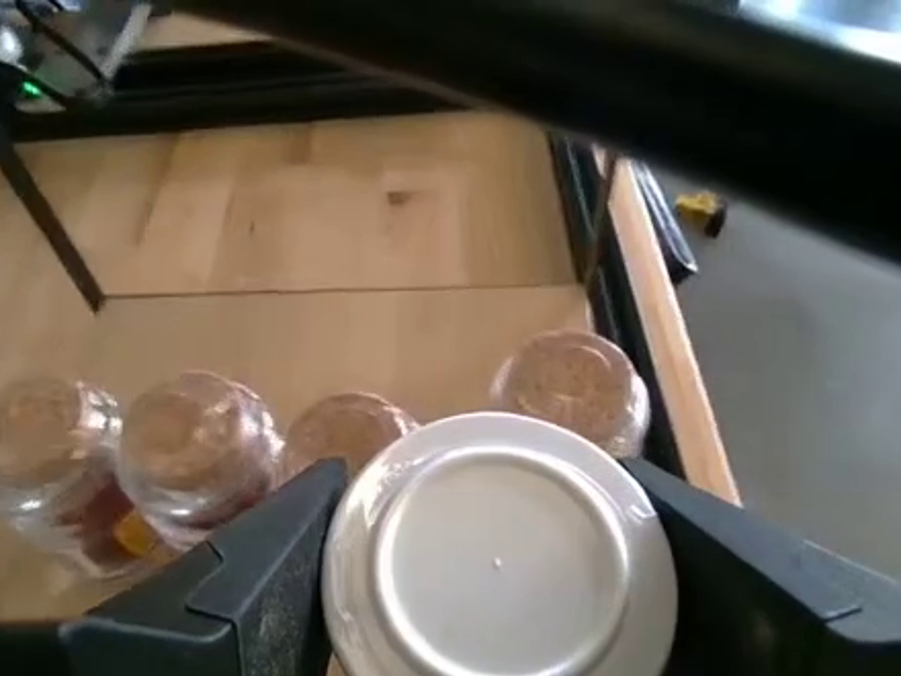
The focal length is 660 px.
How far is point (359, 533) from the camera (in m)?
0.08
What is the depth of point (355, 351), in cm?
24.7
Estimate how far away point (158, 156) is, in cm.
41.7
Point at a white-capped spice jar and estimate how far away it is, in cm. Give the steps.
Position in the image: (502, 586)
Opposite edges: (324, 574), (672, 574)
Apparent span = 672 - 324 = 348 px
Real span ≈ 4.1 cm
Depth = focal length · real span / apparent span = 660 · 4.1 / 348 = 7.8 cm
